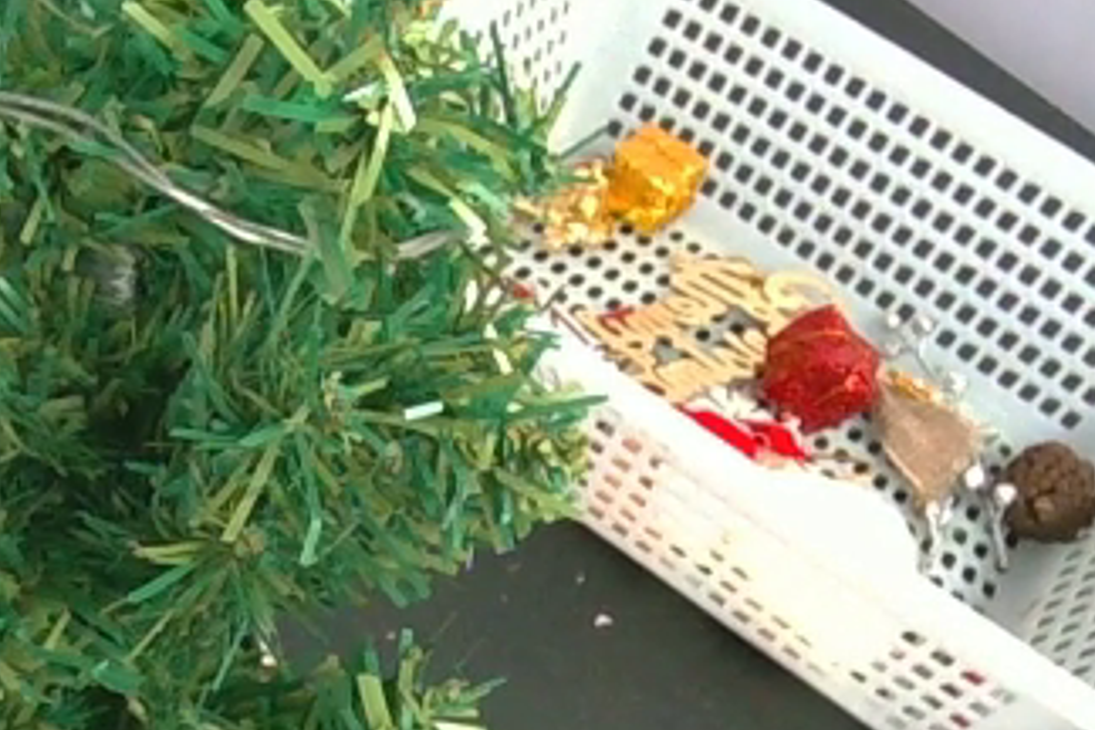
If a cursor moved straight across the picture from right to left, would it pass the pine cone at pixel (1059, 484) before the red ornament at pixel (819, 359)?
A: no
B: yes
Answer: B: yes
If you cut the photo in half but wanted to keep the pine cone, which half would you throw away, left or right?
A: right
B: left
Answer: B: left
Suppose a robot must pull the red ornament, not push it, so it lines up with the image centre. Which side of the red ornament should the gripper hold, left or right?
A: left
B: right
Answer: A: left
After rotating the image 180 degrees, would the pine cone be shown higher than the red ornament?
A: no
B: yes
Answer: B: yes
